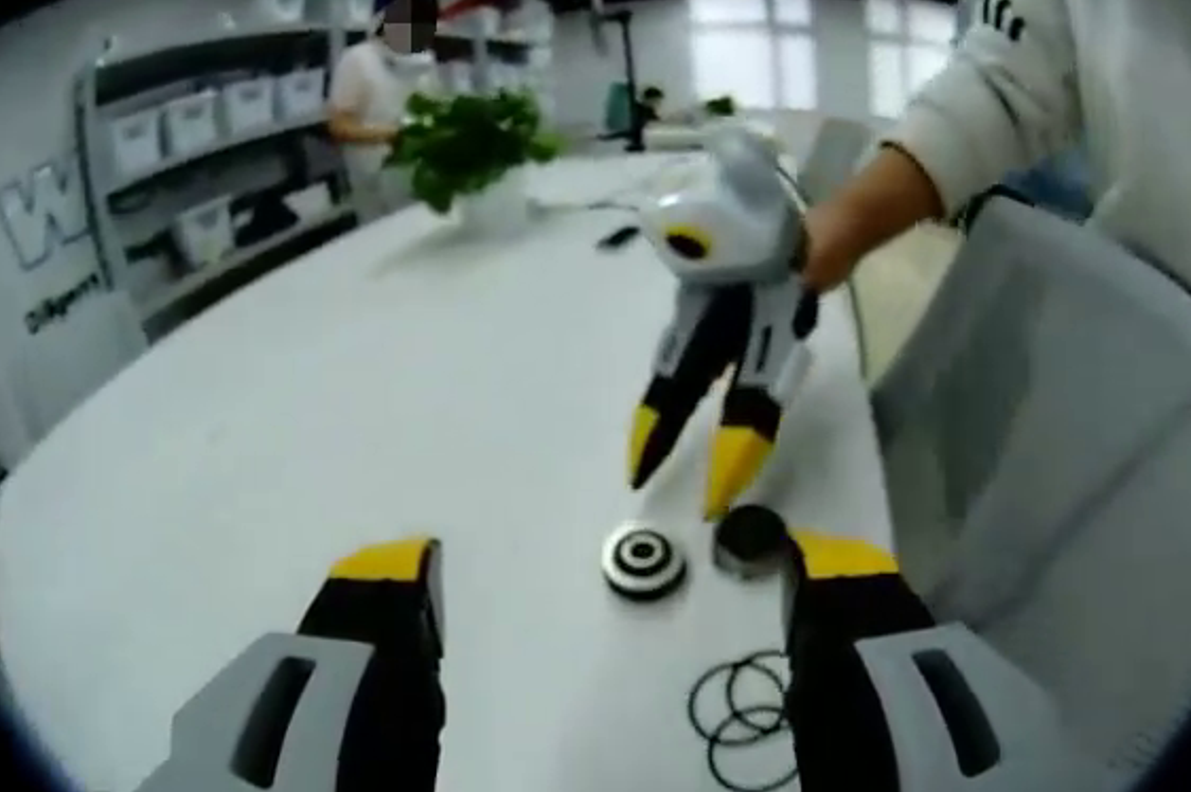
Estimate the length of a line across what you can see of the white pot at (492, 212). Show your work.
True size ≈ 14.3 cm
Edges: (462, 228), (526, 194)
Size in pixels = √((526 − 462)² + (228 − 194)²) = 72 px
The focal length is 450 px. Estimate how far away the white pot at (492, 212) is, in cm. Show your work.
Depth = focal length × true size / size in pixels = 450 × 14.3 / 72 = 89.4 cm
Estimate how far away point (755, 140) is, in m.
0.200
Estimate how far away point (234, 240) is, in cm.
168.2
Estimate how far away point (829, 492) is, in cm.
24.5
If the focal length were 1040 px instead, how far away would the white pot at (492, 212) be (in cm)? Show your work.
Depth = focal length × true size / size in pixels = 1040 × 14.3 / 72 = 206.6 cm
